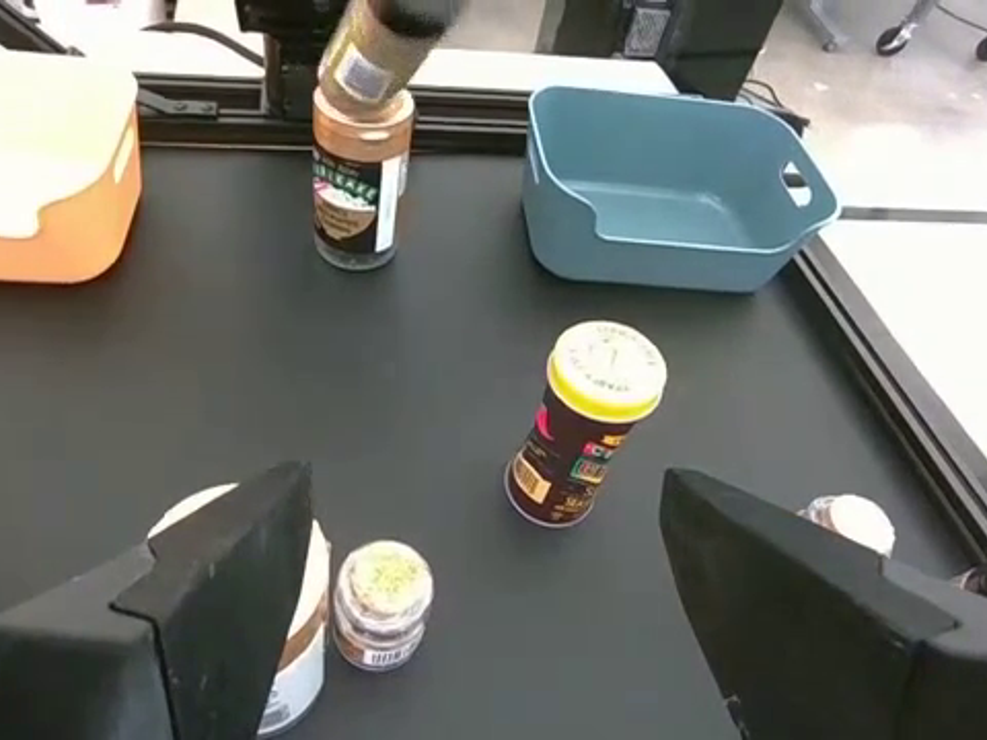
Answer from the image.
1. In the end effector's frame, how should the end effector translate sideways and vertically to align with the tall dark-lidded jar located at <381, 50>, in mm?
35 mm left / 89 mm up
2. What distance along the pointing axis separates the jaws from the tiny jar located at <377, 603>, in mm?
111 mm
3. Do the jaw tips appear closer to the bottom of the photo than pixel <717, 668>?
no
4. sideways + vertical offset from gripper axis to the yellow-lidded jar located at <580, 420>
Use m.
0.053 m right / 0.062 m down
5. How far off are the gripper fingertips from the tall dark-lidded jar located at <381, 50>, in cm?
28.0 cm
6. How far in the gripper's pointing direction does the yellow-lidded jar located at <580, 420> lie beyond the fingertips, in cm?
16.0 cm
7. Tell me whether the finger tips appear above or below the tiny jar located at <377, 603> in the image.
above
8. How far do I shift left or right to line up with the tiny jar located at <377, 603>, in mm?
31 mm left
